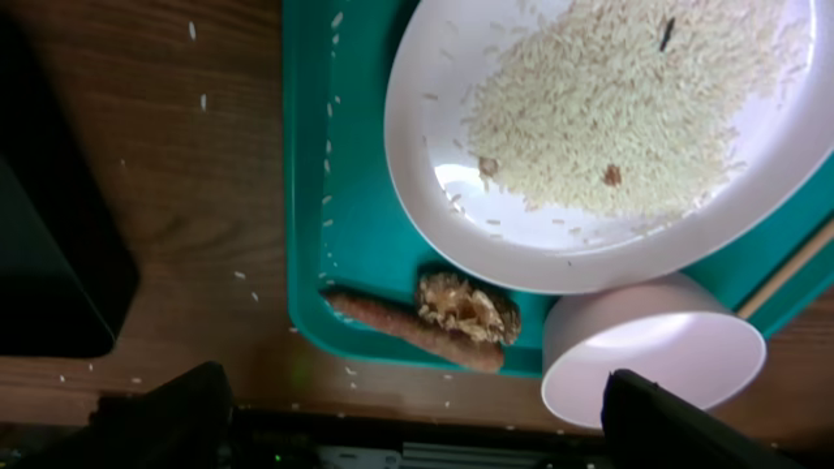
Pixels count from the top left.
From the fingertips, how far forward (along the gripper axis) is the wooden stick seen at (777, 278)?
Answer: Roughly 14.4 centimetres.
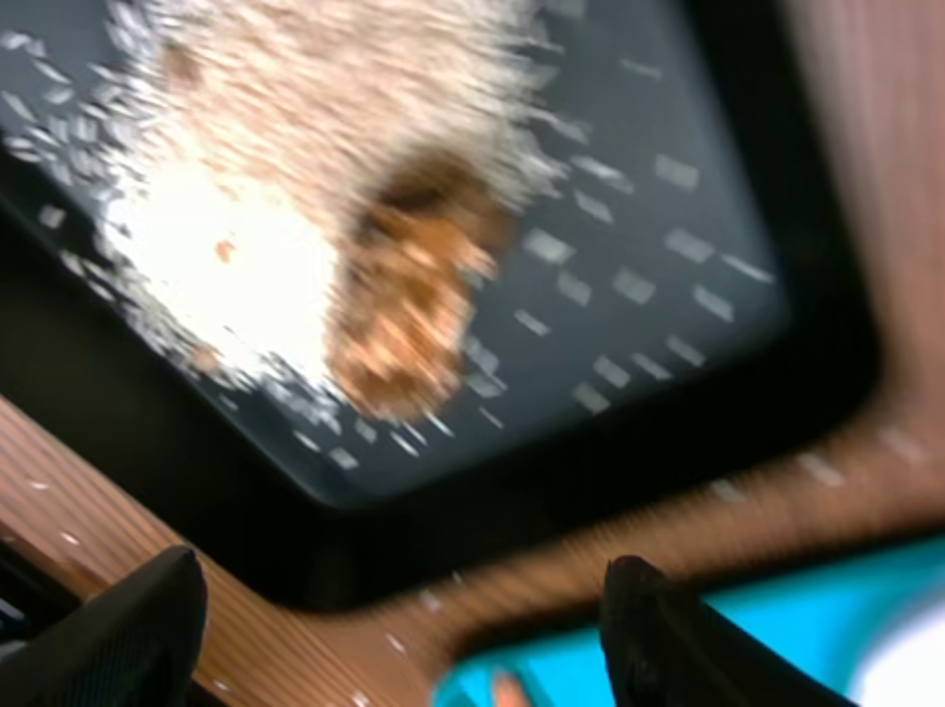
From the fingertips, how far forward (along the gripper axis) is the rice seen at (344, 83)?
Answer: Roughly 8.7 centimetres.
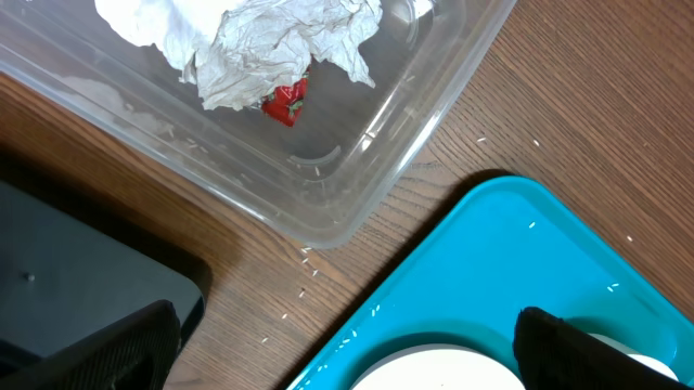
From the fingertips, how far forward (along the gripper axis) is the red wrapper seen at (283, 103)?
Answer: Roughly 17.5 centimetres.
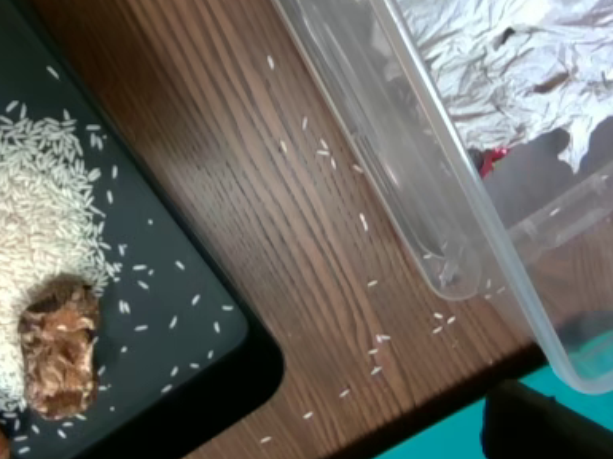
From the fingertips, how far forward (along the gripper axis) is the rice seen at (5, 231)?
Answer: Roughly 14.2 centimetres.
